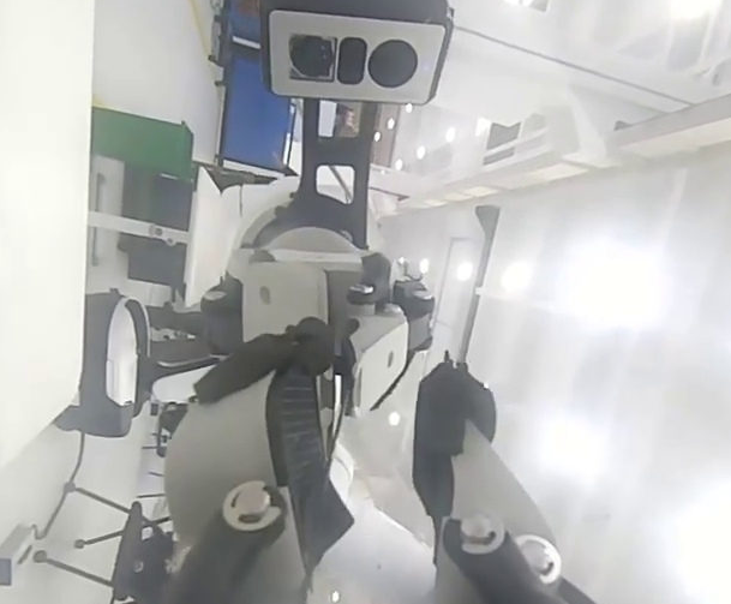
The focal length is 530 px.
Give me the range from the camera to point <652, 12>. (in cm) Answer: 404.5 cm
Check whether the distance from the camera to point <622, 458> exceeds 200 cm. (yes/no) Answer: Yes
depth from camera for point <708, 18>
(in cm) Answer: 345.7 cm
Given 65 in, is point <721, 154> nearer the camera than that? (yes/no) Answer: No
